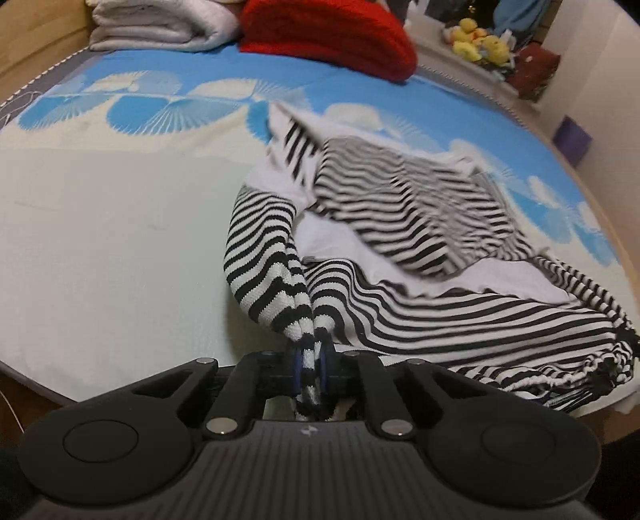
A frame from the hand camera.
Question: Okay, the spot at pixel 219,131 versus the spot at pixel 471,78: which one's closer to the camera?
Answer: That's the spot at pixel 219,131.

Question: Depth to the spot at pixel 321,13, please. Round it.
Answer: About 64 cm from the camera.

Question: What depth does the camera see the spot at pixel 229,321 at? Round it.
Answer: 27 cm or so.

Question: Give me the range from the camera to the spot at pixel 523,135. Round it.
Answer: The camera is 99 cm from the spot at pixel 523,135.

